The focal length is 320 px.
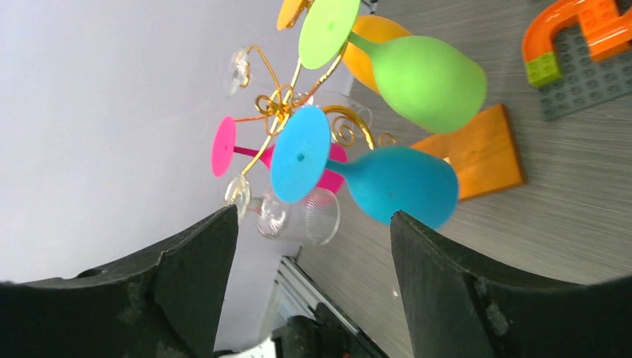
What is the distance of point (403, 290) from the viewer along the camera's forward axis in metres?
0.124

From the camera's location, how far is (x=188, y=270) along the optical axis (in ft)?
0.309

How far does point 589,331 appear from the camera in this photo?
0.045m

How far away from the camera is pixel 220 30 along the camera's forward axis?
678 mm

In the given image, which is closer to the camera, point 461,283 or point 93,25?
point 461,283

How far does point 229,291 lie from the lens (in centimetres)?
85.3

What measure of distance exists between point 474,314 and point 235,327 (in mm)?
940

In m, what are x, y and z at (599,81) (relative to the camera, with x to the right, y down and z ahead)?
(0.330, -0.115, 0.373)

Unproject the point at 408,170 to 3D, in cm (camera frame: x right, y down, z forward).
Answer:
(7.9, -0.8, 27.9)

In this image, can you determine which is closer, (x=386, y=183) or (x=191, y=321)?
(x=191, y=321)

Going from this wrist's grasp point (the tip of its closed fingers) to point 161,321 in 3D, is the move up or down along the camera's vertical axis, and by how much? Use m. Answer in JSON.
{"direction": "down", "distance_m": 0.018}

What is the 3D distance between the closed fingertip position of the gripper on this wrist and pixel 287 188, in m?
0.096

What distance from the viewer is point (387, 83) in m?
0.288

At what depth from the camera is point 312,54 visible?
0.841ft

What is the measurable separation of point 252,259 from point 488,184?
62.1 cm

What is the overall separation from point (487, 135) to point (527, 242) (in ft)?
0.505

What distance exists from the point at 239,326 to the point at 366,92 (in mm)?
712

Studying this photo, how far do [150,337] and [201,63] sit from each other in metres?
0.695

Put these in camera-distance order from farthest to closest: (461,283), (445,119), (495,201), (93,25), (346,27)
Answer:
1. (93,25)
2. (495,201)
3. (445,119)
4. (346,27)
5. (461,283)

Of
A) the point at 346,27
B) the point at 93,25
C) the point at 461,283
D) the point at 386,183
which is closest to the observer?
the point at 461,283

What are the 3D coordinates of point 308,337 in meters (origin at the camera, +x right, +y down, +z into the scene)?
(-0.016, 0.273, 0.557)

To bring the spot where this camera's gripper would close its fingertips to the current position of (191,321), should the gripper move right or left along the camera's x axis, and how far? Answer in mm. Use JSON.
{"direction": "left", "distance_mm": 35}

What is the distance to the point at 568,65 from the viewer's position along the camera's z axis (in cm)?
40.0

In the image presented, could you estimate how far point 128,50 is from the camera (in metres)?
0.604

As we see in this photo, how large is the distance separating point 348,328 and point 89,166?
595 millimetres

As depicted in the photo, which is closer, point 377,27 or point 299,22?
point 377,27

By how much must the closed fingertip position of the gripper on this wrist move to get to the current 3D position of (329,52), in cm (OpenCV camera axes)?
(1.1, -11.2, 9.0)
